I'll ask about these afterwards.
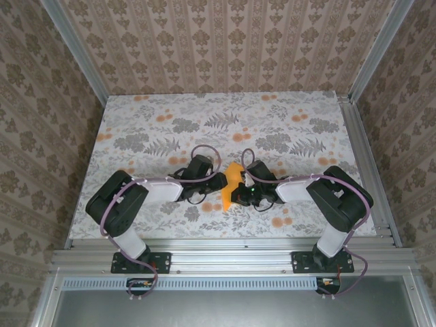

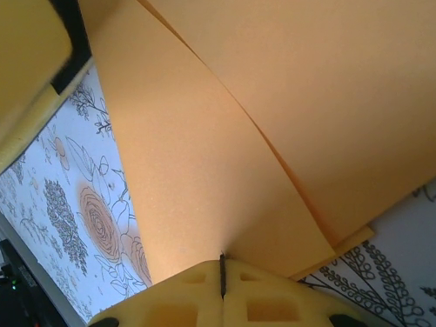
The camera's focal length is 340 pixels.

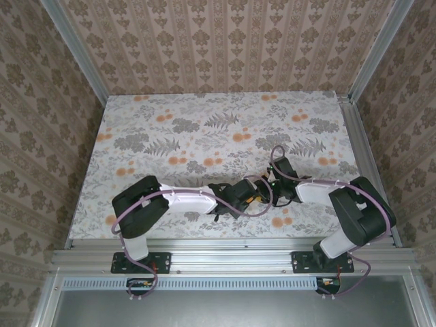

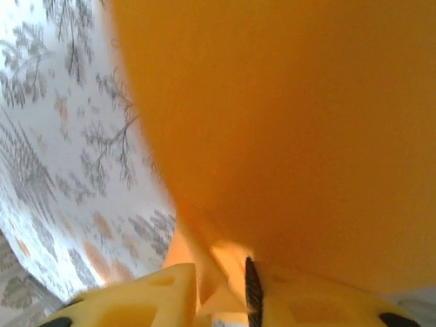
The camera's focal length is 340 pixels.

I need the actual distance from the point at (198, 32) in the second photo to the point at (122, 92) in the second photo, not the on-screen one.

31 mm

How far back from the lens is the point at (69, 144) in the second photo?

Maybe 159 mm.

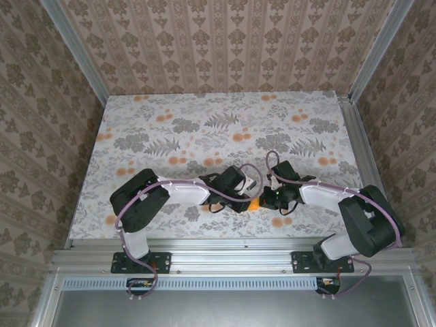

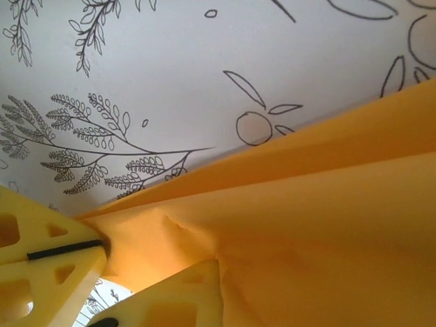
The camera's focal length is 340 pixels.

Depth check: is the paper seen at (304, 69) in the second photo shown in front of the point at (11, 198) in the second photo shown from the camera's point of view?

Yes.

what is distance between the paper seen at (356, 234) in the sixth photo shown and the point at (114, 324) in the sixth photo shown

The distance is about 47 mm.

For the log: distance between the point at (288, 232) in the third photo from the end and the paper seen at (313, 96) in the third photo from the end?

About 37 mm.

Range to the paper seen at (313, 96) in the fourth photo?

65 mm from the camera.

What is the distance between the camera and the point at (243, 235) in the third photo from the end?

Depth: 99 mm.

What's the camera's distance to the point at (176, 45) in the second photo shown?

It's roughly 74 mm from the lens.

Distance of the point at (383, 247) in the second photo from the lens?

I'd estimate 60 mm.

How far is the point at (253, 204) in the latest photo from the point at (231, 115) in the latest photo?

20 mm or so.

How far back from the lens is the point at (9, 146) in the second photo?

Its depth is about 97 mm.

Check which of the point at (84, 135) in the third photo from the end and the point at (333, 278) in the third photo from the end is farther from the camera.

The point at (84, 135) in the third photo from the end is deeper.

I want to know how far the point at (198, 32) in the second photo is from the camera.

Close to 69 mm.

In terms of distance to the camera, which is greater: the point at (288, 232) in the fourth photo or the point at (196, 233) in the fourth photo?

The point at (196, 233) in the fourth photo.

